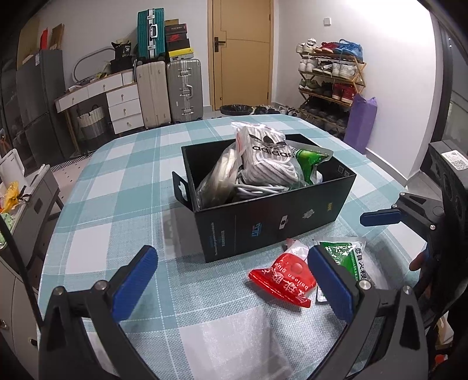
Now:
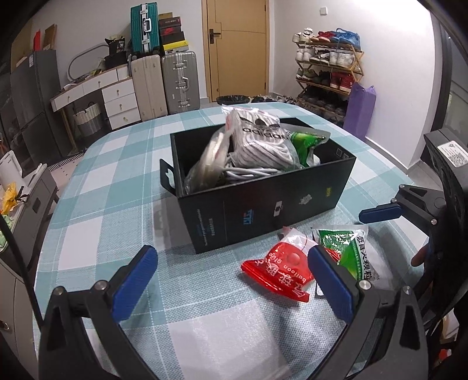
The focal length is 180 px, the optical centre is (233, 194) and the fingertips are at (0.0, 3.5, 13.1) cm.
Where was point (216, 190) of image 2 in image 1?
[229, 205]
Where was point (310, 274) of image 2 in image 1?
[311, 281]
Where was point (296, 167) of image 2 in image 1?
[301, 184]
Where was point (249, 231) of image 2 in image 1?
[255, 243]
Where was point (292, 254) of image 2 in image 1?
[296, 264]
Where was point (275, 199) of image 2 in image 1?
[281, 213]
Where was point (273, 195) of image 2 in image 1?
[280, 210]
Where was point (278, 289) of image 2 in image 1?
[283, 296]
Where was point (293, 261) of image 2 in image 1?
[296, 270]
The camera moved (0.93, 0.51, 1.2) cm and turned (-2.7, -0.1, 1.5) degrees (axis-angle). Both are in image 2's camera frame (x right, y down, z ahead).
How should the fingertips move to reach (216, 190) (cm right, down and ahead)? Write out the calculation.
Match in image 1: (229, 205)
Lens distortion: too large to triangulate
Estimated depth ≈ 11.8 cm
Right of the camera = (x - centre x) × depth / focal length = (216 - 233) × 11.8 / 180 = -1.1 cm
Down from the camera = (y - centre y) × depth / focal length = (190 - 194) × 11.8 / 180 = -0.3 cm
Offset = (right, down, depth) - fingertips = (-1.1, -0.3, 11.8) - (0.0, 3.5, 13.1) = (-1.1, -3.8, -1.3) cm
Is that point where the fingertips would close? no
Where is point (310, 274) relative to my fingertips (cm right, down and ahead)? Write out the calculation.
Match in image 1: (311, 281)
Lens distortion: too large to triangulate
Estimated depth ≈ 12.1 cm
Right of the camera ≈ 6.0 cm
Down from the camera ≈ 6.3 cm
Offset = (right, down, depth) - fingertips = (6.0, 6.3, 12.1) - (0.0, 3.5, 13.1) = (6.0, 2.8, -1.0) cm
Is that point where the fingertips would close? no
